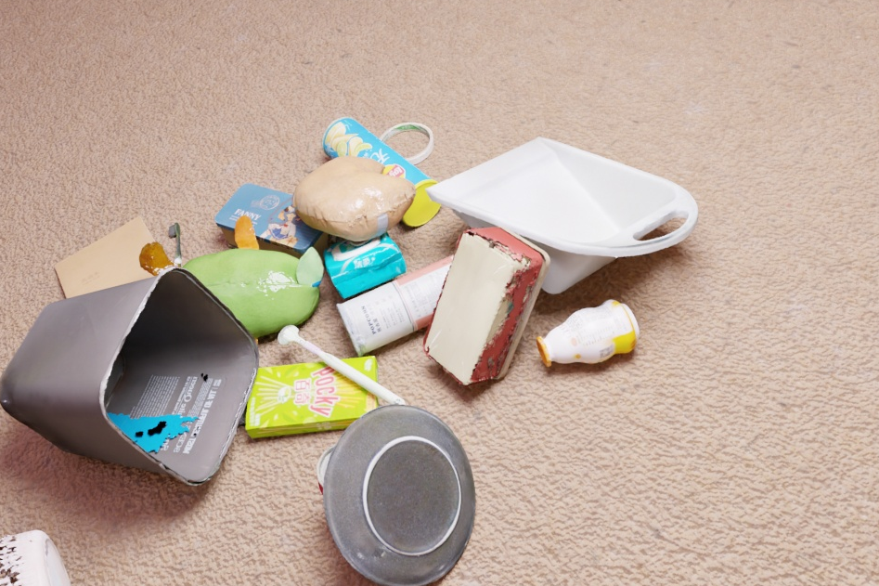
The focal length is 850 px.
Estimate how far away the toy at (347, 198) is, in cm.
111.9
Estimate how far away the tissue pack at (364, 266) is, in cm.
109.0
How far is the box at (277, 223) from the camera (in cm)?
119.9
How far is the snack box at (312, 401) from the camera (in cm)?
101.3
